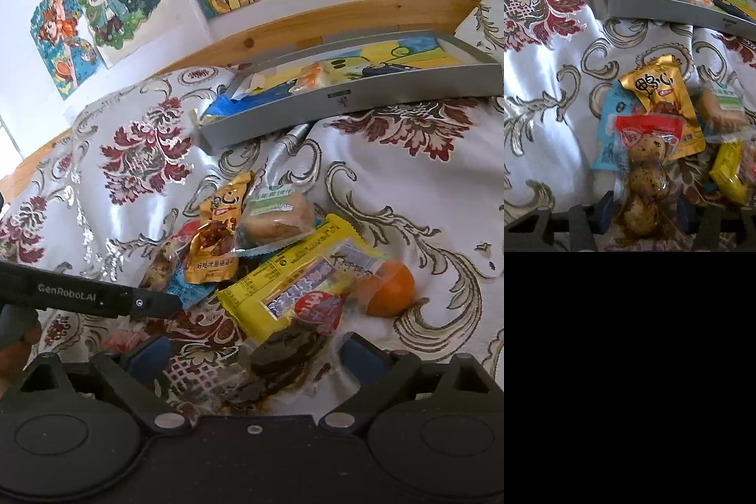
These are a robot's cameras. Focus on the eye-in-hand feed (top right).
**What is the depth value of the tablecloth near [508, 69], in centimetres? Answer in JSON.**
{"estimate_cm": 14.7}

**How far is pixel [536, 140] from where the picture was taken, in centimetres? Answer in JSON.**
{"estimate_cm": 14.4}

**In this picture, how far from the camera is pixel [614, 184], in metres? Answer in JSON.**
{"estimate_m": 0.153}

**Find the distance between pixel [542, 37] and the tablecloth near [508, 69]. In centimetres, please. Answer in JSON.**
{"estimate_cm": 7.0}

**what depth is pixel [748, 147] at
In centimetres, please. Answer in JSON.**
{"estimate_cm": 18.0}

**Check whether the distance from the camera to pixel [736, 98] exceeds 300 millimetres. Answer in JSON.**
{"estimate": false}

